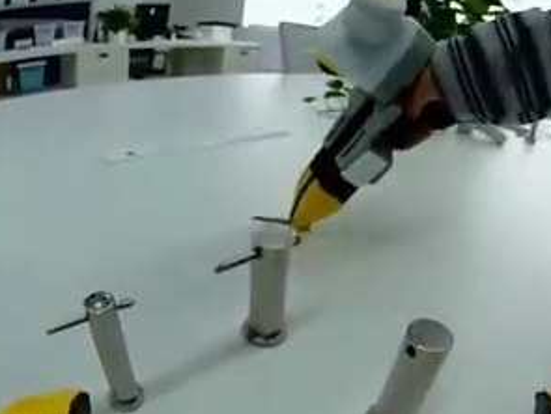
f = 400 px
Where in the image do you see a potted plant, and how far from the camera (in millimeters)? Return JSON.
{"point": [458, 8], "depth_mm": 780}
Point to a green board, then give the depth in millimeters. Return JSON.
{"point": null, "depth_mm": null}
